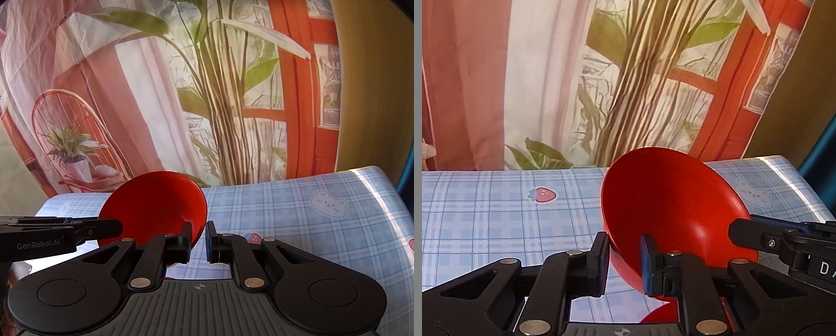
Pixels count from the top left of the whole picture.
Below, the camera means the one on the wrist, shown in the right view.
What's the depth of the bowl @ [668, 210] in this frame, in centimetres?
20.9 centimetres.

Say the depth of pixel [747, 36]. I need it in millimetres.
369 millimetres.

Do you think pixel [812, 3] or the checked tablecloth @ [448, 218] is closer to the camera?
The checked tablecloth @ [448, 218].

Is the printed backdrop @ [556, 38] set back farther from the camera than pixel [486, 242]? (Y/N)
Y.

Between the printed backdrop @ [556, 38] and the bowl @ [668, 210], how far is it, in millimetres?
248 millimetres.

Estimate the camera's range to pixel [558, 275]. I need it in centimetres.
8.4 centimetres.

